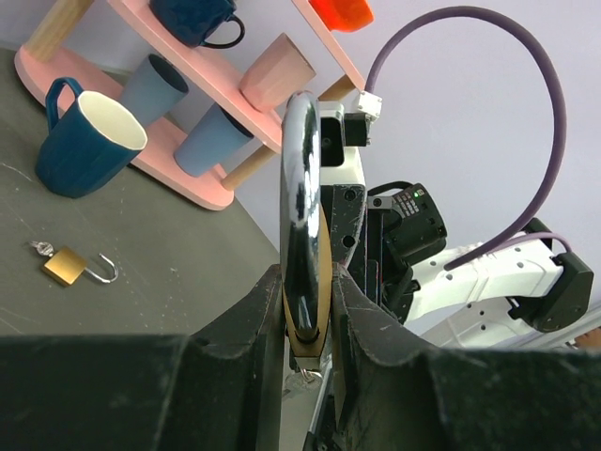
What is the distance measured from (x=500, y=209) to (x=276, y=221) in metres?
0.489

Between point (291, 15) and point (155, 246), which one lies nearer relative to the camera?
point (155, 246)

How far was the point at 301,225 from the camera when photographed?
0.288 ft

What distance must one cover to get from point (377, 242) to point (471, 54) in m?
0.615

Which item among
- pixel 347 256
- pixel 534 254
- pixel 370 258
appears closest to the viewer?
pixel 347 256

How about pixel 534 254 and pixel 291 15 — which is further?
pixel 291 15

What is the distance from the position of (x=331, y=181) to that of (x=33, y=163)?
385mm

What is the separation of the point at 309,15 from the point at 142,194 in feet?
1.159

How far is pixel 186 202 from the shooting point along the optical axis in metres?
0.650

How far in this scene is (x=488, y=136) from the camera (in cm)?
73.1

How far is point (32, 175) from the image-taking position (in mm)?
422

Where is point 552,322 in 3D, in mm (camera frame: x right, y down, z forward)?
(298, 116, 437)

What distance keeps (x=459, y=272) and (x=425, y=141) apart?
44.6 cm

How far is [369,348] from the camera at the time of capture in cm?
7.0

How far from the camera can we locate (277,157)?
0.826 metres

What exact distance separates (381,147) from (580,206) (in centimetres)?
41.6

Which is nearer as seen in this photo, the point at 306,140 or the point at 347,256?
the point at 306,140

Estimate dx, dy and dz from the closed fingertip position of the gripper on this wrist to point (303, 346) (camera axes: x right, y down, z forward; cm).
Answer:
(-0.1, 1.5, -4.5)

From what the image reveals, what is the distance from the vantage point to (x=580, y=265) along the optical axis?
395 millimetres

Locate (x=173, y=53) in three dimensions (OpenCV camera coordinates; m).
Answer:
(-0.170, -0.223, 0.469)

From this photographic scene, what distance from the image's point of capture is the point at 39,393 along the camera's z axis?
31mm

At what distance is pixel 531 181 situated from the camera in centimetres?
73.8

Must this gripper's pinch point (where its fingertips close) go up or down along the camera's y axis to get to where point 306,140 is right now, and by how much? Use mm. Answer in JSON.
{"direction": "up", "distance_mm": 39}

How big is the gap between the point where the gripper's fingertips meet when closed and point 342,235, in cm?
8.3

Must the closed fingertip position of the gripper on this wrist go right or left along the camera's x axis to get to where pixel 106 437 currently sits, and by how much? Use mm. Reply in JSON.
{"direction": "left", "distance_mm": 17}

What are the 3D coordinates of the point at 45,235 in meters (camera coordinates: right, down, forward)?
(-0.280, 0.010, 0.391)

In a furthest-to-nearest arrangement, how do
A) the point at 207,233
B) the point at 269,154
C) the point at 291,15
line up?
the point at 291,15 > the point at 269,154 > the point at 207,233
